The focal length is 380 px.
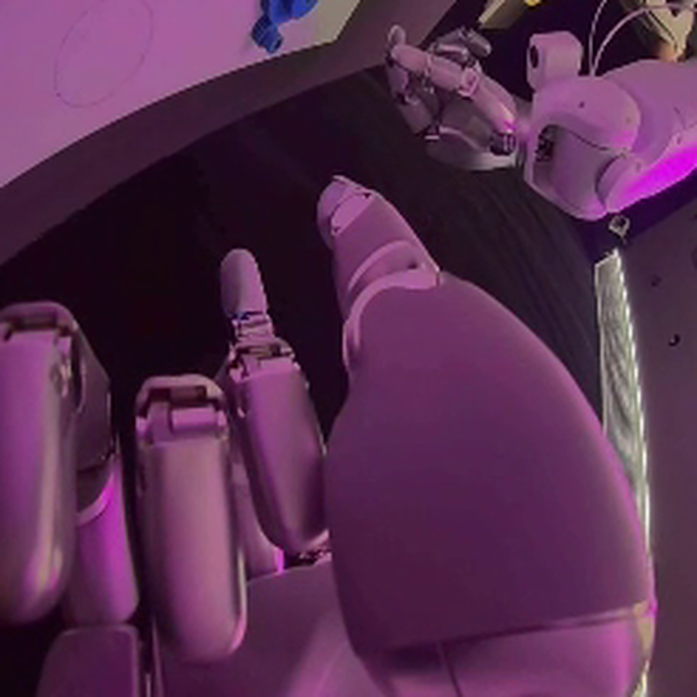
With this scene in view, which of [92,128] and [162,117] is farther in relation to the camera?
[162,117]

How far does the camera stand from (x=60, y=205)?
22.6cm

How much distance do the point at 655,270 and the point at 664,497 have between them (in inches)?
52.74

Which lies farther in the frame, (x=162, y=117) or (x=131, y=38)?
(x=162, y=117)

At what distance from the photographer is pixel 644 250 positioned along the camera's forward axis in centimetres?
208.8

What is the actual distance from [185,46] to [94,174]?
0.103m

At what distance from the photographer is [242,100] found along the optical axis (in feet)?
1.176

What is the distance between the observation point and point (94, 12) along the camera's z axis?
13.2cm

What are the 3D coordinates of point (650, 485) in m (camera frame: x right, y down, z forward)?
(1.209, 0.446, 1.212)

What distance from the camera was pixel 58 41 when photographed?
0.125 metres

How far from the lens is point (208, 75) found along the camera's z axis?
261 mm

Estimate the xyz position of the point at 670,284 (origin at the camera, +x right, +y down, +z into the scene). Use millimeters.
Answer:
(1863, -288, 1734)

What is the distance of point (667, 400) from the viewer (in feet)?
4.457

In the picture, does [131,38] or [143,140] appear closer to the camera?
[131,38]

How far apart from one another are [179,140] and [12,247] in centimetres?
17.2

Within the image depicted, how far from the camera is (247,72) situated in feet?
1.054

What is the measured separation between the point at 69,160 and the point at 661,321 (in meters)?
2.364

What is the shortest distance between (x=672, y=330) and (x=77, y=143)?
2291mm

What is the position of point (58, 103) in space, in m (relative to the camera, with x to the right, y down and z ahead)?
(-0.158, -0.107, 0.155)

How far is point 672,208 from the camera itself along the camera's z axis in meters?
2.010

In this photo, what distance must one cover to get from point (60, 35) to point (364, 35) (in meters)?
0.441
